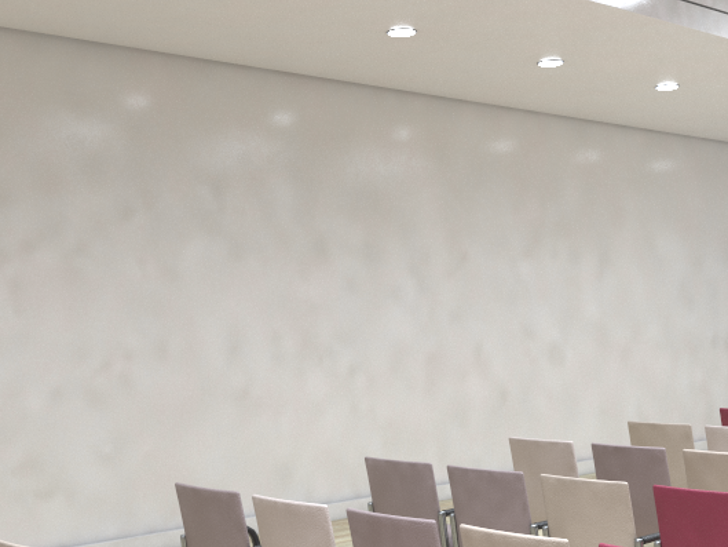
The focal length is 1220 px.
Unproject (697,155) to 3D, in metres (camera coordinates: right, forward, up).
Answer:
(3.72, 13.99, 1.32)

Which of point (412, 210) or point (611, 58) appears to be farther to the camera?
point (412, 210)

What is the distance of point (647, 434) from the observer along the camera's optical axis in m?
7.96

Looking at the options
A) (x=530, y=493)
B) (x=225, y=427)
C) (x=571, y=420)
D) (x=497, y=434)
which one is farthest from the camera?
(x=571, y=420)

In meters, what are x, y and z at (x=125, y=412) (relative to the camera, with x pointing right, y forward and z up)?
(-1.64, 8.29, -0.96)

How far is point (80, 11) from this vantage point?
7.36 m

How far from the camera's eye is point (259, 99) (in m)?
9.29

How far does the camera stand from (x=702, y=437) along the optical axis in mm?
13852

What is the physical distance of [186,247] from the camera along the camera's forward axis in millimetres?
8733

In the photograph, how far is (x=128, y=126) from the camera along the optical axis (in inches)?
331

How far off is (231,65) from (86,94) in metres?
1.34

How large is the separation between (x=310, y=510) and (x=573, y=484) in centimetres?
128

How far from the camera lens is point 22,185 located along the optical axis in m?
7.79

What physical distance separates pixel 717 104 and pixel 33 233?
678 cm

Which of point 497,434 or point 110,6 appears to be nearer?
point 110,6

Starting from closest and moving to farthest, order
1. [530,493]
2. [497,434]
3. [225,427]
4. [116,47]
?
[530,493]
[116,47]
[225,427]
[497,434]

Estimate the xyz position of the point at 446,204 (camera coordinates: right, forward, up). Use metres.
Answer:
(0.72, 10.83, 0.60)

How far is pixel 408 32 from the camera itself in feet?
26.8

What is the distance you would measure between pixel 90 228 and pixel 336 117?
8.41 ft

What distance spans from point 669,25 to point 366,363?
355 cm

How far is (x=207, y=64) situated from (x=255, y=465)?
300cm

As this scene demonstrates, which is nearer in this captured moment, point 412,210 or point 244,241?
point 244,241

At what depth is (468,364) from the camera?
36.0 ft
